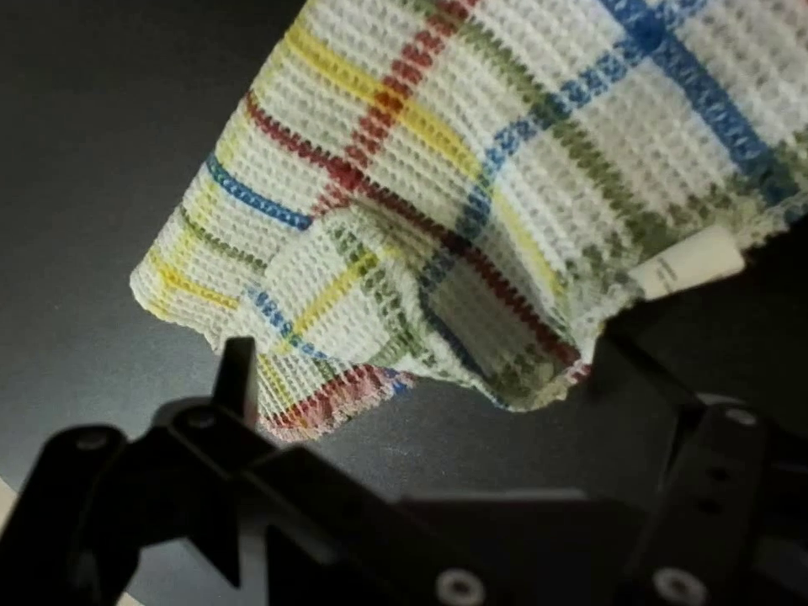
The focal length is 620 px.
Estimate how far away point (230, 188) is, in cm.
22.5
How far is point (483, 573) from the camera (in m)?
0.072
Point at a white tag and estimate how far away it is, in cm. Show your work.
Pixel: (702, 259)
Edge pixels: (641, 287), (735, 244)
Size in the image = sqrt((735 - 641)^2 + (287 - 244)^2) = 103 px
Real size: about 2.3 cm
Distance from the camera = focal length * real size / size in the image = 620 * 2.3 / 103 = 13.8 cm
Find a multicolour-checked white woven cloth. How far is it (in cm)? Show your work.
Pixel: (478, 148)
Edge pixels: (170, 219), (793, 219)
Size in the image = 793 - 170 = 623 px
Real size: about 20.1 cm
Distance from the camera = focal length * real size / size in the image = 620 * 20.1 / 623 = 20.0 cm
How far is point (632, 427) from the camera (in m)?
0.142
